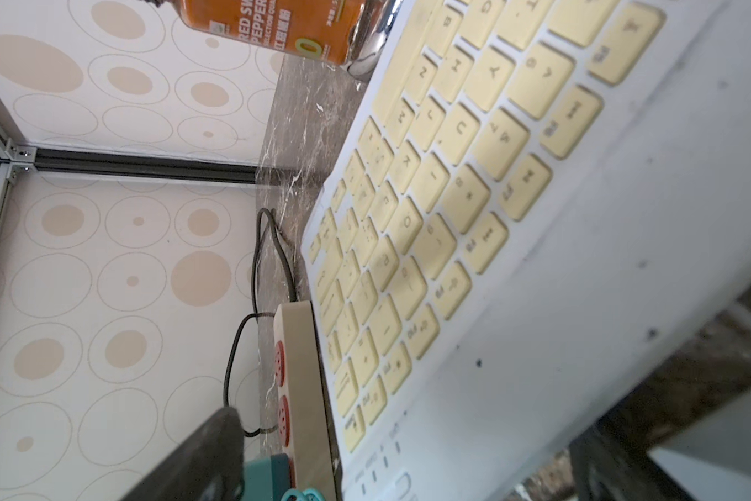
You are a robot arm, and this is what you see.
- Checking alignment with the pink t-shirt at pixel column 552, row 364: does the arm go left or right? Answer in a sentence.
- I can't find the pink t-shirt in this picture.
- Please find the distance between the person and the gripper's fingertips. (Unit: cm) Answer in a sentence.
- I can't spot any person.
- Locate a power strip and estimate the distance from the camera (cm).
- column 302, row 369, 32.1 centimetres
